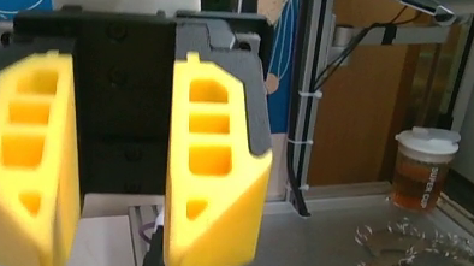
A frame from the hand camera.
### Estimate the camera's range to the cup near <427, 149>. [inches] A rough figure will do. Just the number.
30

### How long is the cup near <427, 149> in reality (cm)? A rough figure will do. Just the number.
14

